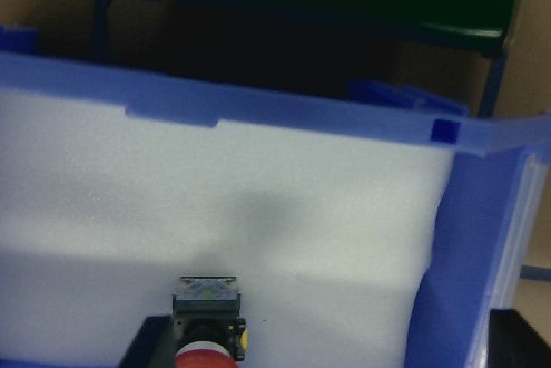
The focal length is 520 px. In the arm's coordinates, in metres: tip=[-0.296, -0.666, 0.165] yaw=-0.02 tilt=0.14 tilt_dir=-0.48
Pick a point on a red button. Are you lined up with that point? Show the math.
Red button: at (209, 364)
Where the gripper would land: (276, 188)
Error right in the image ~ -0.042 m
Error up in the image ~ -0.064 m
Image right, in the arm's axes = (cos(yaw), sin(yaw)) = (cos(-0.02), sin(-0.02)) = (1.000, -0.020)
Image up, in the arm's axes = (-sin(yaw), cos(yaw)) = (0.020, 1.000)
Move = error right * image right + error up * image up = -0.042 * (1.000, -0.020) + (-0.064) * (0.020, 1.000) = (-0.043, -0.063) m
New position = tip + move = (-0.296, -0.666) + (-0.043, -0.063) = (-0.339, -0.729) m
Length of the move = sqrt((-0.043)**2 + (-0.063)**2) = 0.076 m
Lined up (within 0.02 m)? 0.076 >= 0.02, so no
